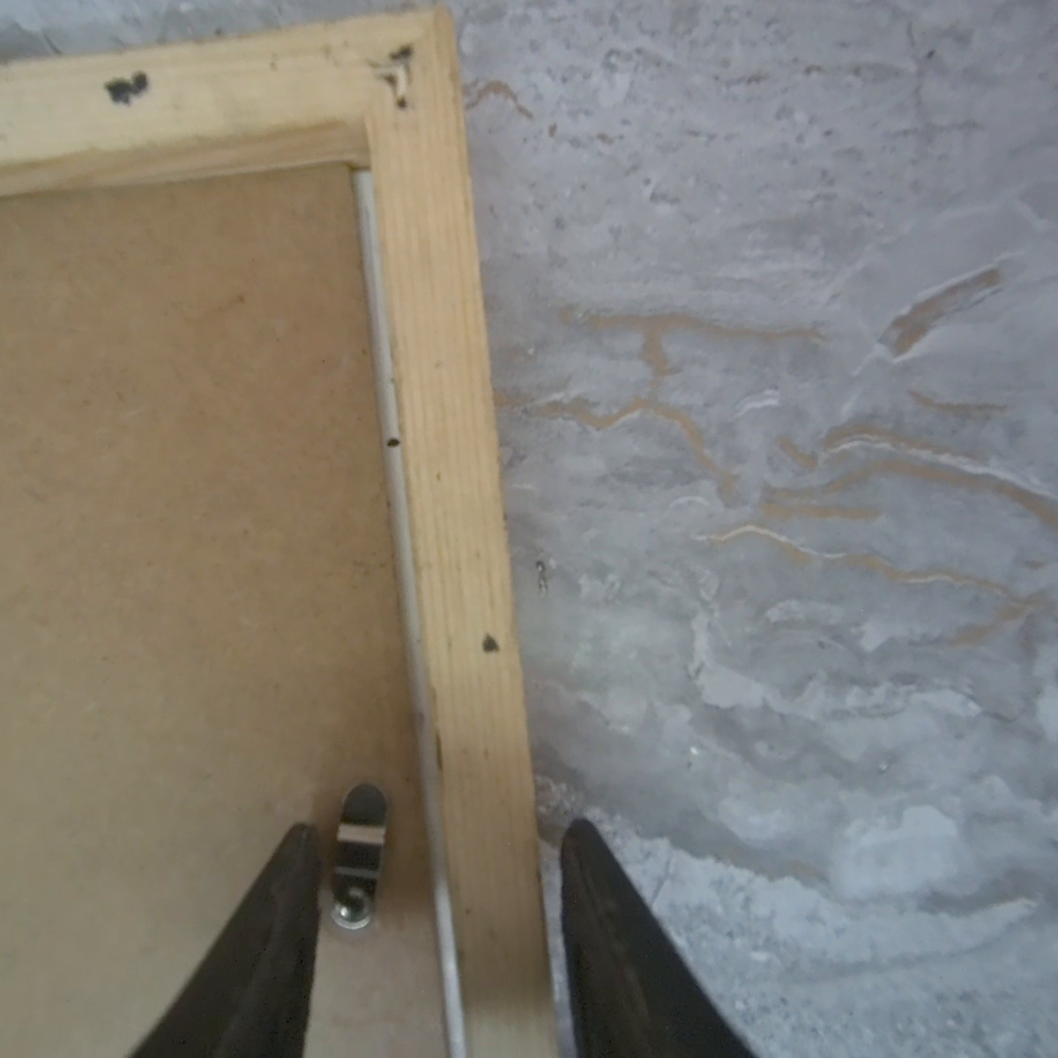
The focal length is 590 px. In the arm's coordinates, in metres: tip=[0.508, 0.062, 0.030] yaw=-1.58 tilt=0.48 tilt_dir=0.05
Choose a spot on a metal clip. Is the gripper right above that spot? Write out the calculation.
Metal clip: pixel (361, 852)
Where the gripper would land: (436, 857)
Gap right in the picture ≈ -0.012 m
Gap up in the picture ≈ -0.001 m
Picture right, in the arm's axes = (cos(yaw), sin(yaw)) = (cos(-1.58), sin(-1.58)) = (-0.009, -1.000)
Picture up, in the arm's axes = (-sin(yaw), cos(yaw)) = (1.000, -0.009)
Move = gap right × picture right + gap up × picture up = -0.012 × (-0.009, -1.000) + (-0.001) × (1.000, -0.009) = (-0.001, 0.012) m
New position = tip + move = (0.508, 0.062) + (-0.001, 0.012) = (0.507, 0.074) m
Distance to move = √((-0.001)² + 0.012²) = 0.012 m
Lined up (within 0.02 m)? 0.012 < 0.02, so yes
